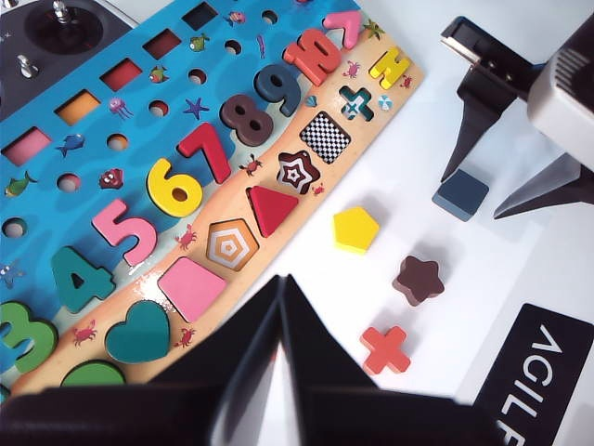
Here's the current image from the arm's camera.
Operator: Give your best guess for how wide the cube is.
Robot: around 32 mm
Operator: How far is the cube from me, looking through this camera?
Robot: around 336 mm
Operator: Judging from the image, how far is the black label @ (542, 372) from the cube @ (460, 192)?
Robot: around 140 mm
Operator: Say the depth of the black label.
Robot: around 291 mm
